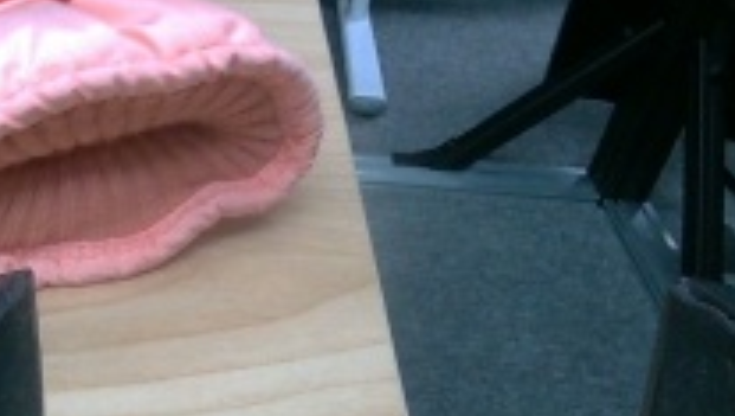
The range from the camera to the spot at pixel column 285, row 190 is 19 cm.
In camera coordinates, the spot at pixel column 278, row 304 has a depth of 18 cm.
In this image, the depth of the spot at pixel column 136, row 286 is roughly 17 cm.
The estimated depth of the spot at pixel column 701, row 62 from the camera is 116 cm.
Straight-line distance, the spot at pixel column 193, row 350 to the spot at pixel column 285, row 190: 5 cm.
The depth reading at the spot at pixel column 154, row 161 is 17 cm.
